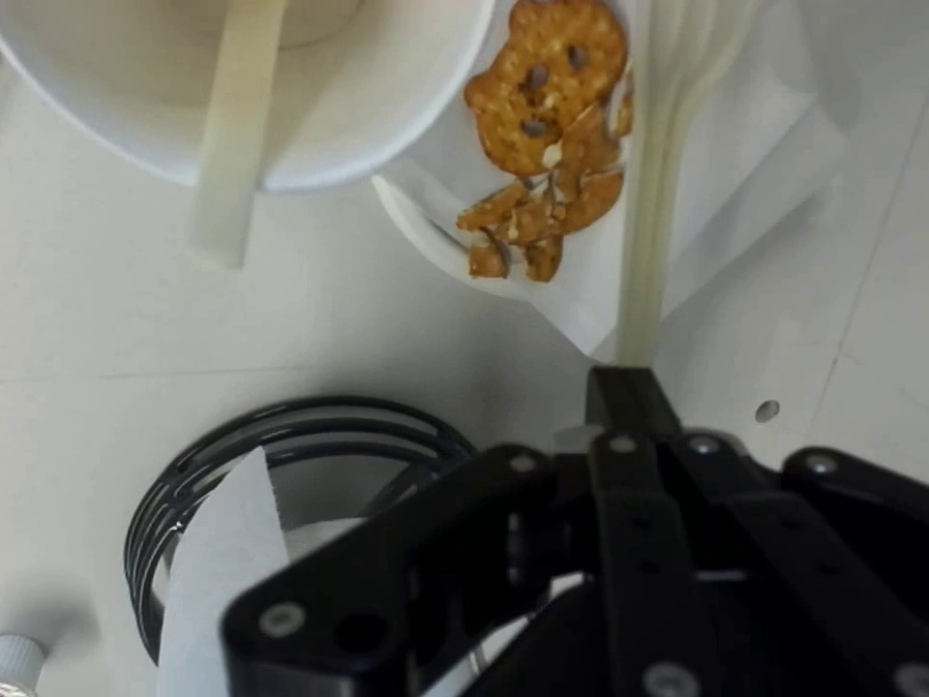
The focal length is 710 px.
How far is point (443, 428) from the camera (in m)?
0.306
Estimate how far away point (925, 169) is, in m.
0.319
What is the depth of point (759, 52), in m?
0.253
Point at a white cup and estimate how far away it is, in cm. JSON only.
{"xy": [114, 56], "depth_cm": 14.0}
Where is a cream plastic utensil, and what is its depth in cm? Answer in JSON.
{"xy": [235, 132], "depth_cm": 13.8}
